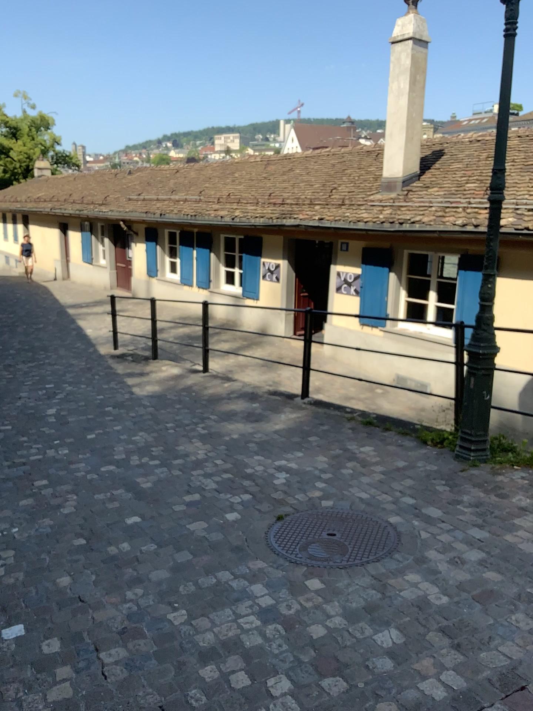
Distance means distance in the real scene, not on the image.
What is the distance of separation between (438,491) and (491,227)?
1809mm

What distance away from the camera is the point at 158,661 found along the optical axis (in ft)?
7.61

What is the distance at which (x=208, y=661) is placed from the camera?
7.56 feet

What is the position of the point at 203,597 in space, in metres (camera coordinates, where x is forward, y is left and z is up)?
(2.73, 0.30, -1.11)

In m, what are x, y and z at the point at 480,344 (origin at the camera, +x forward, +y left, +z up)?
(4.29, -1.53, 0.06)

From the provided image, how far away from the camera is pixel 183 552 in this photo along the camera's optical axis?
315cm

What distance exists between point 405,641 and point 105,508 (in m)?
2.13

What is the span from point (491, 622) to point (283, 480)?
1.92 metres

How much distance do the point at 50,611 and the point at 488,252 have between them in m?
3.43

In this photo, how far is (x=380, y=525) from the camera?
3.39 m

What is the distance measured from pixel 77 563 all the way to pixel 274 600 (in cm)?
110

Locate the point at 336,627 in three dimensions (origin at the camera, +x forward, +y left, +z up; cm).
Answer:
(246, -28, -113)

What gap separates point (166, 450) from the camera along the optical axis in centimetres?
493

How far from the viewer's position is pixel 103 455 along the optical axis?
4.80 metres

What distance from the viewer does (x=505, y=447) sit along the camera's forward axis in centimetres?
461

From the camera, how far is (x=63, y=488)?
13.6 ft

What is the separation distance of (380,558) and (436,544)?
0.34 meters

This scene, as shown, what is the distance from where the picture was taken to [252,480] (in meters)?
4.21
